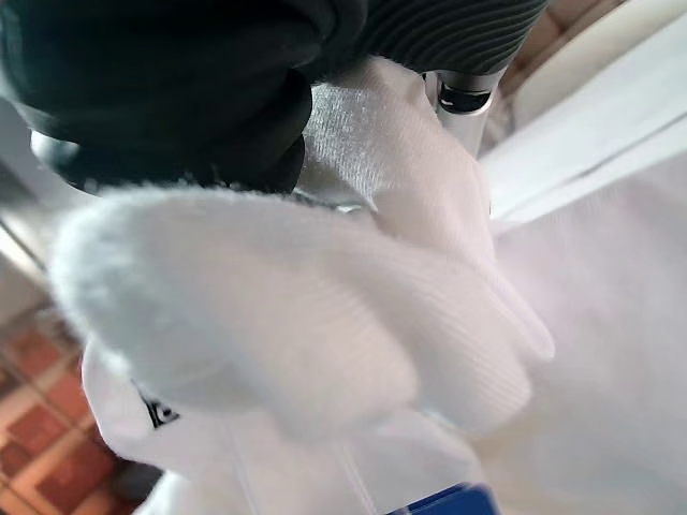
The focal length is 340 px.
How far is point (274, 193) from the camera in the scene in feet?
0.229

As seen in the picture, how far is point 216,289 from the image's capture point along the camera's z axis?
64 mm

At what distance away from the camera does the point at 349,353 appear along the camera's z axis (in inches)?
3.28

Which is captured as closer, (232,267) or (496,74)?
(232,267)

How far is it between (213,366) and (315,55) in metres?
0.068

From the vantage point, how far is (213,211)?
0.209ft

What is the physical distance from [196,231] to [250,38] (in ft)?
0.109

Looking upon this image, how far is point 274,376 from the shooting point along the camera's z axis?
76 millimetres

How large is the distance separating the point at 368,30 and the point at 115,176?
0.187ft

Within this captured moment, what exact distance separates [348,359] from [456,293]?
30mm

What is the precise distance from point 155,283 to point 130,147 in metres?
0.025

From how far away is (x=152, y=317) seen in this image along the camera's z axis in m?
0.072

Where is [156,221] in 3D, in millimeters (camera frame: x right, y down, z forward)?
(-33, -10, 64)

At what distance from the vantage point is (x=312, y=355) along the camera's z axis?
0.260 ft

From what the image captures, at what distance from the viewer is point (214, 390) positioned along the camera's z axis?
3.18 inches

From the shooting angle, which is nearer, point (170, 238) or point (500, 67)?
point (170, 238)

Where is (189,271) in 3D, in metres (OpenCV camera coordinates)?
(-0.026, 0.000, 0.062)

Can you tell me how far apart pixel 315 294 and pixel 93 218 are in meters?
0.047

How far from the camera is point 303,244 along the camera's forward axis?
65mm

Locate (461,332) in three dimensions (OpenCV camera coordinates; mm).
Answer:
(32, 14, 81)
